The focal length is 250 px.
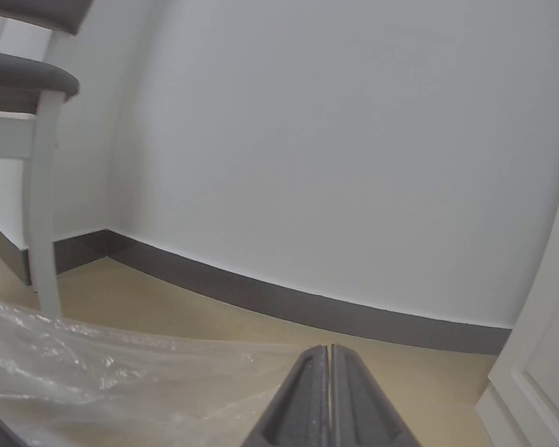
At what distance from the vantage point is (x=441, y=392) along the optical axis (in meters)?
0.389

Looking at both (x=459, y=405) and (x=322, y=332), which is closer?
(x=459, y=405)

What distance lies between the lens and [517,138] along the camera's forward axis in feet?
1.316

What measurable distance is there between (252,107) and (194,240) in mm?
364

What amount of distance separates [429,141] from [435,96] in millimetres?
109

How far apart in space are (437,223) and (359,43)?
1.501 feet

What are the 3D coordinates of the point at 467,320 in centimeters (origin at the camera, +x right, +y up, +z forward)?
(47.8, -26.0, 50.3)

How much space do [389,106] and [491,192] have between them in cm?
31.8

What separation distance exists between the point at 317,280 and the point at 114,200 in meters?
0.645

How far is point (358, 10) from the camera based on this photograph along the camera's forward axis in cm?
45.5

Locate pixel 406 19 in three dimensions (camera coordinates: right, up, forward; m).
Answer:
(0.277, 0.488, 0.428)

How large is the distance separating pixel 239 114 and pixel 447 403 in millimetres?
784

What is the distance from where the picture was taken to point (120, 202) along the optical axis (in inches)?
27.59

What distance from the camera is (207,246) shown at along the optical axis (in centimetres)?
64.3

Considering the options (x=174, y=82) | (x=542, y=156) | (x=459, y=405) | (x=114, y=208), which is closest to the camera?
(x=459, y=405)

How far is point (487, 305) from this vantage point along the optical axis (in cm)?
48.2

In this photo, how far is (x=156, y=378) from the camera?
0.360 m

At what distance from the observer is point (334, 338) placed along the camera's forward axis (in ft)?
1.840

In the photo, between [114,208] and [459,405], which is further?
[114,208]

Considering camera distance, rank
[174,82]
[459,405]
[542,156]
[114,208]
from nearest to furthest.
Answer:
[459,405] → [542,156] → [174,82] → [114,208]

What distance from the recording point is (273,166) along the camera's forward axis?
567 mm

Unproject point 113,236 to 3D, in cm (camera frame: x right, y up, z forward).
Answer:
(-52.2, -4.1, 72.0)

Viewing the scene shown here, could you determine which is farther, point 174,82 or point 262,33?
point 174,82
